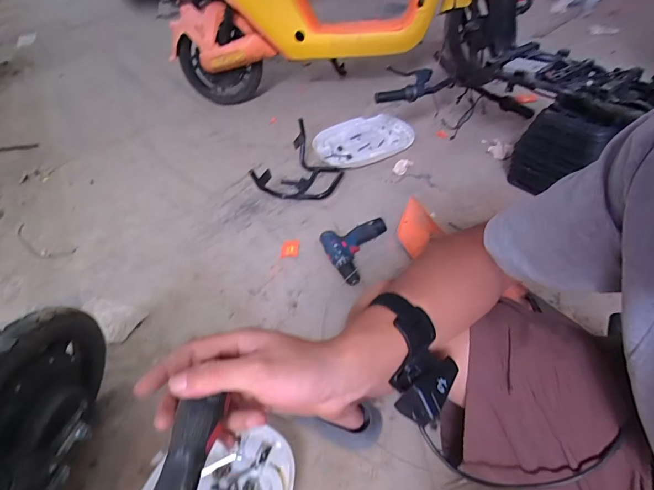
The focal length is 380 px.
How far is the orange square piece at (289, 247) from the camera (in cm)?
111.6
